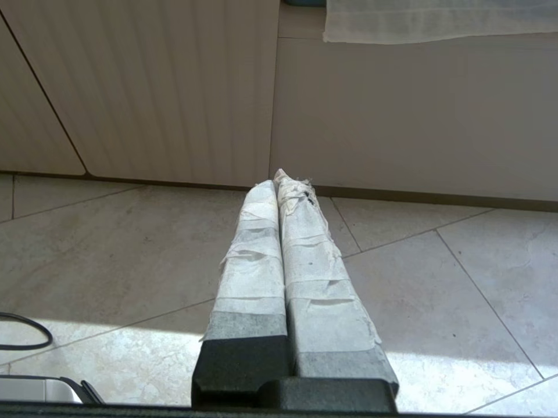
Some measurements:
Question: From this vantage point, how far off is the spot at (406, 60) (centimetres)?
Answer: 60.7 cm.

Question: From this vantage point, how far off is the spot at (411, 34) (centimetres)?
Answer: 56.5 cm.

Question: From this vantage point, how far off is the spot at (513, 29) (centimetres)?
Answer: 56.8 cm.

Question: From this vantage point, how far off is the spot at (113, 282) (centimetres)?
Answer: 75.3 cm.

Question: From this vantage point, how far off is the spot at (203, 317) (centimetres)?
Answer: 72.5 cm.

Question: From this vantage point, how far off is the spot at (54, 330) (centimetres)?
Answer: 68.5 cm.

